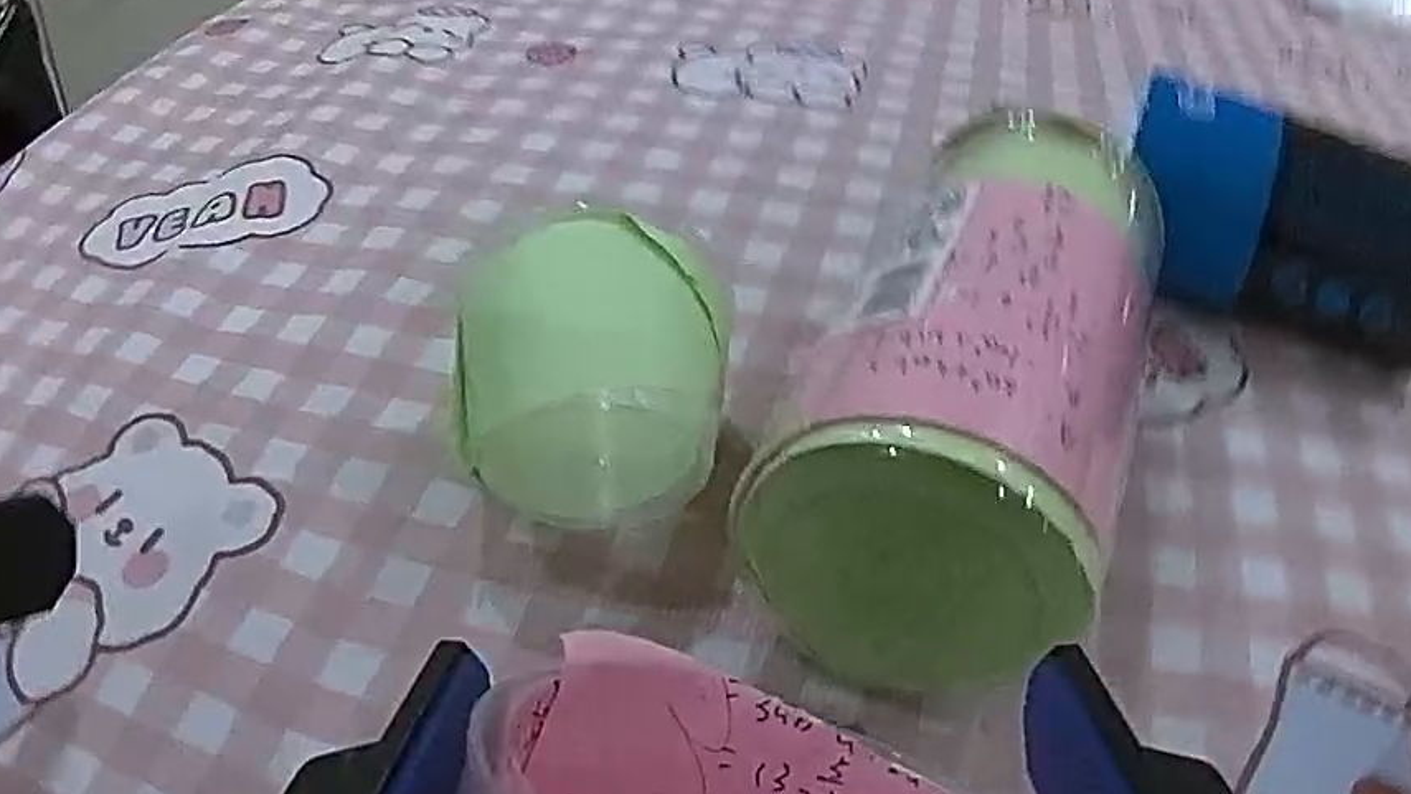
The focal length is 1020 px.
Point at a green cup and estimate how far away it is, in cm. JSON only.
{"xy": [594, 370], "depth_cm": 19.2}
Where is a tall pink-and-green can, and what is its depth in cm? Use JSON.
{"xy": [957, 420], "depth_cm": 15.9}
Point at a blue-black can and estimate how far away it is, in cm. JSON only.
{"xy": [1304, 222], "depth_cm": 25.1}
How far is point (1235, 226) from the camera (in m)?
0.259
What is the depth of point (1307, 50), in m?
0.494
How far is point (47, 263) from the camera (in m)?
0.300
